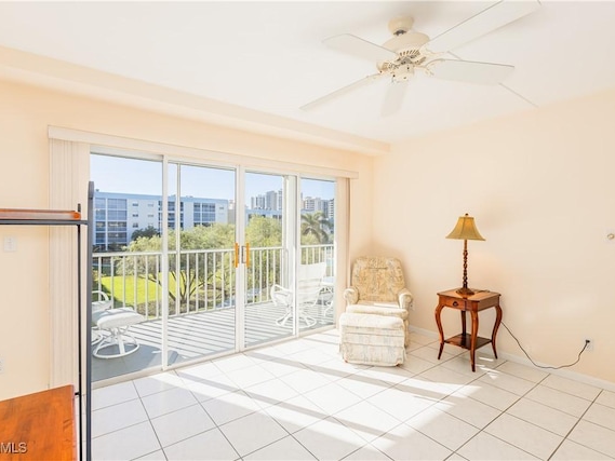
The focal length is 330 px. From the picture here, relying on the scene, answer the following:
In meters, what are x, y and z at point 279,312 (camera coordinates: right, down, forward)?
(-0.36, 1.06, 4.28)

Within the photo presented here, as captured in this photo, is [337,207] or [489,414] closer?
[489,414]

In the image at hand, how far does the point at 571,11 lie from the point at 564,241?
201cm

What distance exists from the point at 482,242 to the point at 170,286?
3.28 m

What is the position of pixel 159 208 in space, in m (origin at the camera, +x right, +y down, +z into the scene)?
(-1.38, -0.20, 3.06)

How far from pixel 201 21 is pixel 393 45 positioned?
1.05 metres

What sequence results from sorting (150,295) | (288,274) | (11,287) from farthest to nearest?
(288,274)
(150,295)
(11,287)

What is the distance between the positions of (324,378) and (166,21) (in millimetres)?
2899

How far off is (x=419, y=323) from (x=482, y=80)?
3092mm

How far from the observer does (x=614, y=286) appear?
279cm

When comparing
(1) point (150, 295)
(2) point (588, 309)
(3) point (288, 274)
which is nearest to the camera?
(2) point (588, 309)

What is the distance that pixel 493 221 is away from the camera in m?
3.51

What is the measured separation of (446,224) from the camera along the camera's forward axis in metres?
3.92

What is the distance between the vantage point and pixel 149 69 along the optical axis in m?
2.34

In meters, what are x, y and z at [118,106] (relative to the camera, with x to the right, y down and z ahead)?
(-1.57, -1.03, 2.72)

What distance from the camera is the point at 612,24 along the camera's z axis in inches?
73.9

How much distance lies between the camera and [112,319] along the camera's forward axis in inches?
120

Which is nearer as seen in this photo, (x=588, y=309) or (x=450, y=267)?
(x=588, y=309)

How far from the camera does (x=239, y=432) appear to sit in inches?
86.7

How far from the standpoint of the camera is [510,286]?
3.39 m

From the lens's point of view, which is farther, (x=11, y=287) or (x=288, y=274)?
(x=288, y=274)

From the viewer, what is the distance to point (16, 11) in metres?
1.71

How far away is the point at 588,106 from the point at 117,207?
415 centimetres
